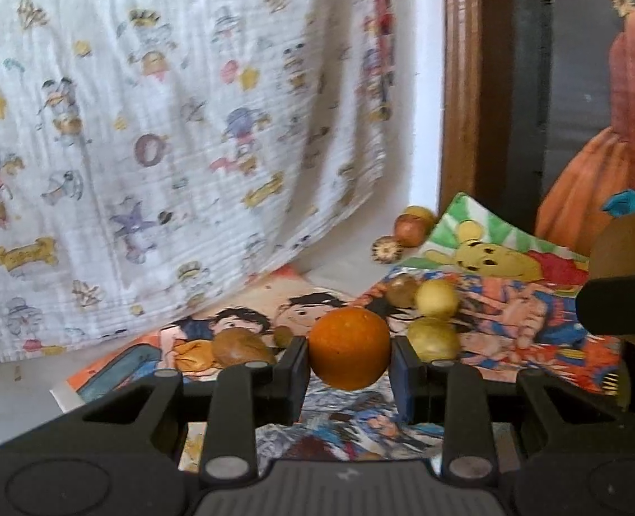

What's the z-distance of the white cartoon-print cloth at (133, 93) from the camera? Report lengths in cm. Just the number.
37.1
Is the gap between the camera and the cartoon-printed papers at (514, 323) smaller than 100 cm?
Yes
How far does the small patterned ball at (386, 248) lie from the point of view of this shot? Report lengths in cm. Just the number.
68.7
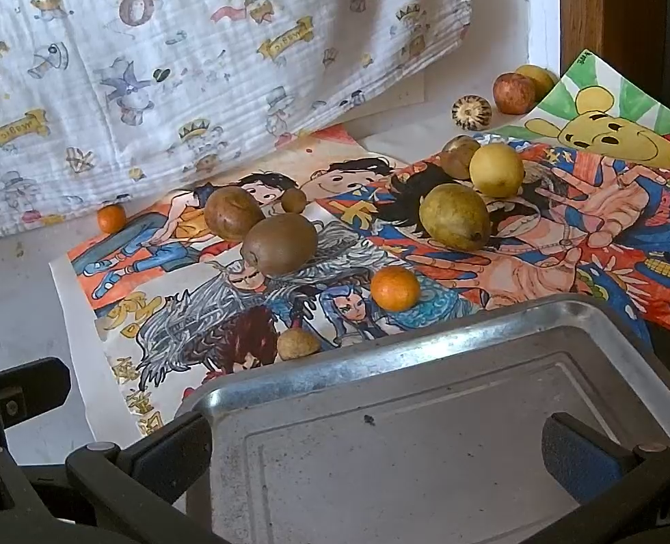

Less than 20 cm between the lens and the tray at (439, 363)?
No
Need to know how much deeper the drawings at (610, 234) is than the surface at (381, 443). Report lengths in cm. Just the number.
13.1
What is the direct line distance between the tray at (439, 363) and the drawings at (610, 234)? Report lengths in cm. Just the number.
22.4
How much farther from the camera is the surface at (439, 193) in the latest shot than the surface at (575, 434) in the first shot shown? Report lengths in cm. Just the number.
35.8
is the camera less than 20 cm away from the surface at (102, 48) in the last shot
No
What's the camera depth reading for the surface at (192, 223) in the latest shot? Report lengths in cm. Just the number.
53.9
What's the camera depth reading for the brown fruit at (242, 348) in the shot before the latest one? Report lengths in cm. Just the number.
41.8
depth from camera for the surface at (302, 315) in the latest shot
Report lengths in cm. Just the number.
38.3
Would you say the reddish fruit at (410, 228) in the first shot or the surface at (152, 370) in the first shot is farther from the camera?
reddish fruit at (410, 228) in the first shot
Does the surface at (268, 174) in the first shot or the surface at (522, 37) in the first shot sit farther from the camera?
surface at (522, 37) in the first shot
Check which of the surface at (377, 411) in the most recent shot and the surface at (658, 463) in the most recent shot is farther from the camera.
surface at (377, 411) in the most recent shot
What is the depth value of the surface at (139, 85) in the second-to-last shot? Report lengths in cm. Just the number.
37.3
